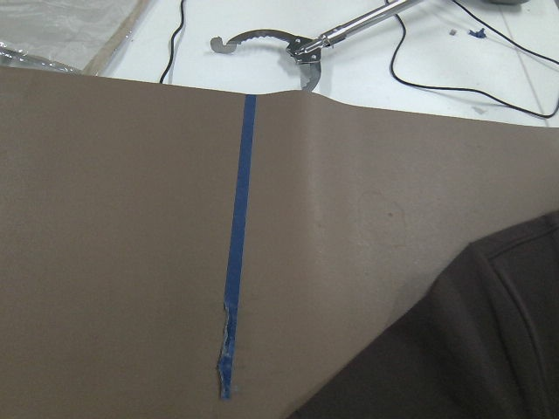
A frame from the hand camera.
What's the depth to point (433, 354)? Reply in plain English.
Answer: It's 27.4 cm away.
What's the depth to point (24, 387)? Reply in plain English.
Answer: It's 23.7 cm away.
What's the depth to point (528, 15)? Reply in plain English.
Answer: It's 68.9 cm away.
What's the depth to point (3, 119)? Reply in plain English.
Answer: It's 33.2 cm away.
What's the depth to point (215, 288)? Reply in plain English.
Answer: It's 28.1 cm away.
